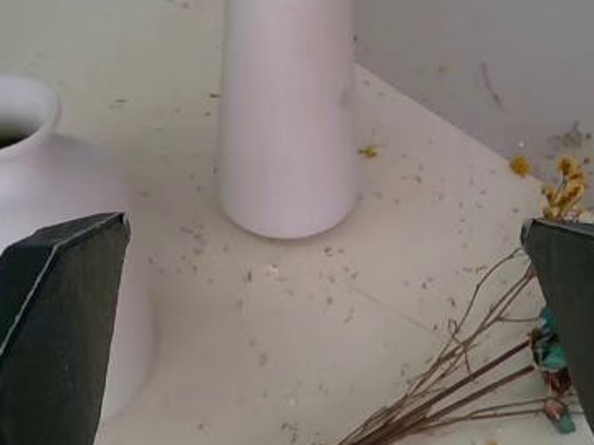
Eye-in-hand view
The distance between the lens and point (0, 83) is 22 cm.
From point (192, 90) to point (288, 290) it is 20 cm.
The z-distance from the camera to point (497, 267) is 36 cm.
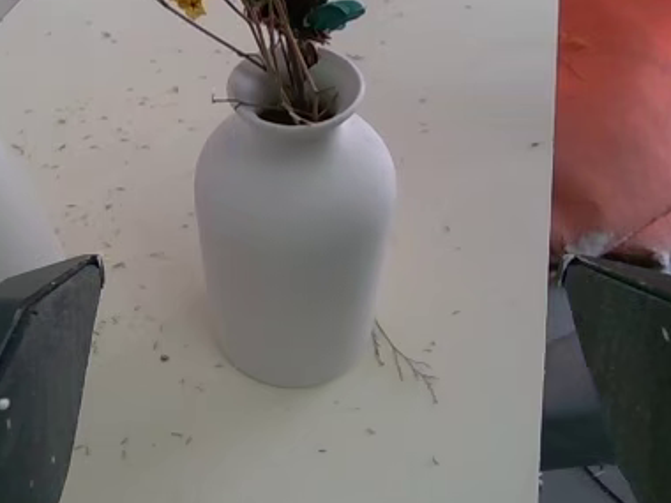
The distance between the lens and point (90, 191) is 38 cm.
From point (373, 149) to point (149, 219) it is 17 cm.
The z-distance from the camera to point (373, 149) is 25 cm.
